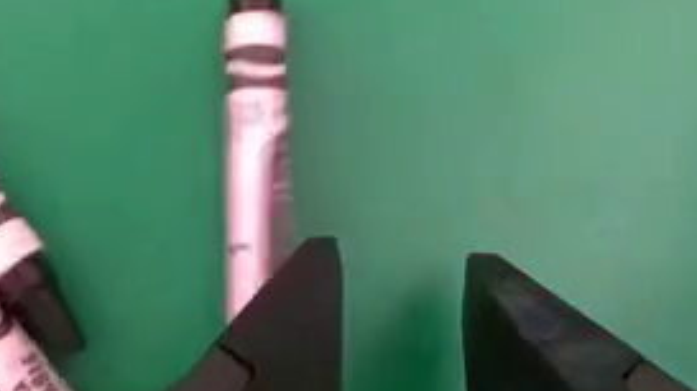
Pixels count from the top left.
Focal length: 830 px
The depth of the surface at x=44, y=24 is 4.9 in.
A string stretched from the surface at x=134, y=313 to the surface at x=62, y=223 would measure 0.7 in.
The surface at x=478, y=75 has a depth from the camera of 5.2 in.
